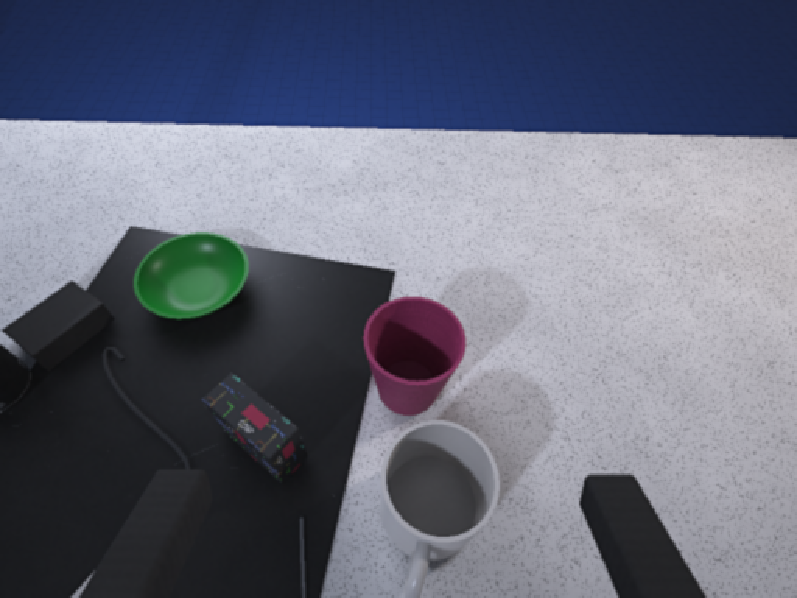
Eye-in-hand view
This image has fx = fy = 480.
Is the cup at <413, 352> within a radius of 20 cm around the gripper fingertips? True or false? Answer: False
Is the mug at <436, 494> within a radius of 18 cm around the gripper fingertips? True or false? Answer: False
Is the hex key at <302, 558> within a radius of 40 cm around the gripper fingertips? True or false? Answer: True
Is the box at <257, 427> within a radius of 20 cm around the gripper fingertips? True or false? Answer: False
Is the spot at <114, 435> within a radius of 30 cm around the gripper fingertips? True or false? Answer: False
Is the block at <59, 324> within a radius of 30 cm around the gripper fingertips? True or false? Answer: False
